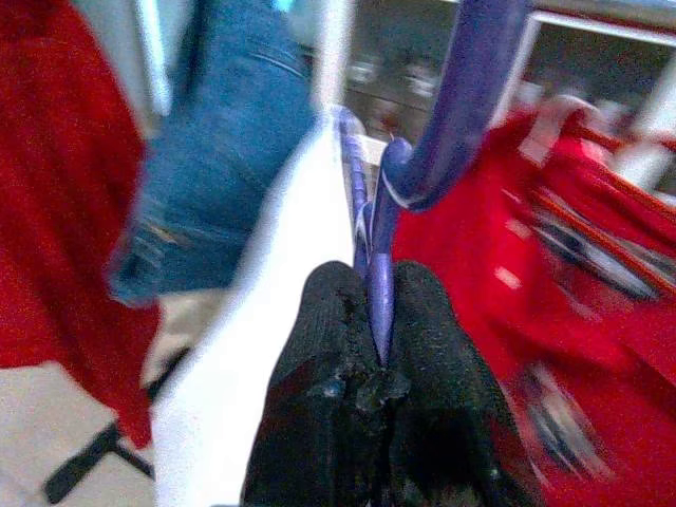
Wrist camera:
I'm trying to figure out if pixel (306, 369) or pixel (365, 48) is closer to the camera. Which? pixel (306, 369)
I'm trying to figure out if pixel (533, 407) or pixel (502, 38) is closer to the camera. Which? pixel (502, 38)
Any idea how far pixel (306, 369) is from pixel (520, 349)? Measure in millimetres. A rough figure will do. Leave out the unit. 278
Estimate how far from the lens pixel (531, 438) is. Measure in millimetres. A rough figure will do. Leave out the unit. 300
What's the z-distance of pixel (520, 349) from the camera? Measure in millimetres. A rough figure will do. Leave out the unit. 300
From where this photo was taken, how far away is pixel (573, 239)? Measure in millimetres. A rough figure will do. Leave out the unit. 274
